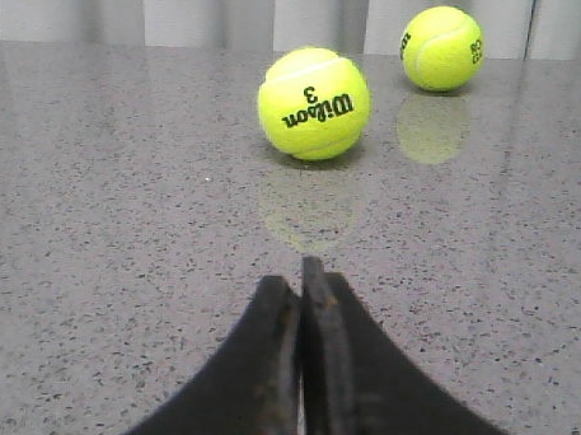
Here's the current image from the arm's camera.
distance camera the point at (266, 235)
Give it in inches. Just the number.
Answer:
11.7
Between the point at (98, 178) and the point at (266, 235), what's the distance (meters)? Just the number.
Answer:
0.115
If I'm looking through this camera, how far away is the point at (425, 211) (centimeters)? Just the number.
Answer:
32.1
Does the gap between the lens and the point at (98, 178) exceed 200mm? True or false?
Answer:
true
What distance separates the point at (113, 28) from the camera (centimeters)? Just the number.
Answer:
62.9
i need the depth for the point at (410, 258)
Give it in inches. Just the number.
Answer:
11.1
